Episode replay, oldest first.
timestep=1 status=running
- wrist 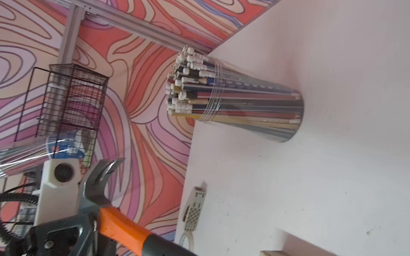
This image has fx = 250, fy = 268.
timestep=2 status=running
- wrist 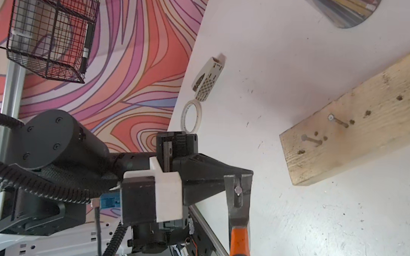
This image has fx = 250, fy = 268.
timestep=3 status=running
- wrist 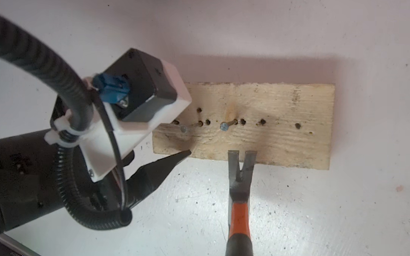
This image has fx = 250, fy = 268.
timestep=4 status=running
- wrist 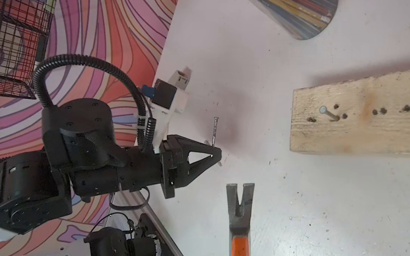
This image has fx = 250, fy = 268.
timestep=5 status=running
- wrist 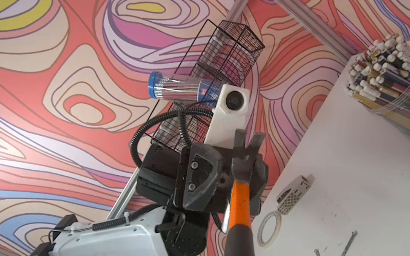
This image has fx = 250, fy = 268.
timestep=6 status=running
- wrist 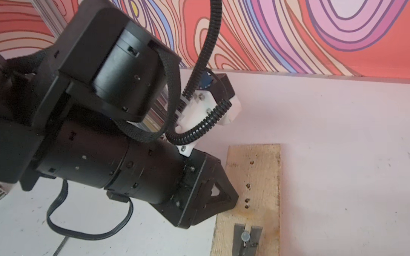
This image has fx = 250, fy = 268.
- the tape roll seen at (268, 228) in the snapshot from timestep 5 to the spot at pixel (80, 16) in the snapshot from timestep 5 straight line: 27.8 inches
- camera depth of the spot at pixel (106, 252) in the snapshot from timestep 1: 11.5 inches
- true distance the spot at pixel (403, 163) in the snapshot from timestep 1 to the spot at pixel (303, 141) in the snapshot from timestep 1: 5.8 inches
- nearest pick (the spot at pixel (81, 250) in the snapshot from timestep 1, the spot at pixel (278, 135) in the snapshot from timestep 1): The spot at pixel (81, 250) in the snapshot from timestep 1
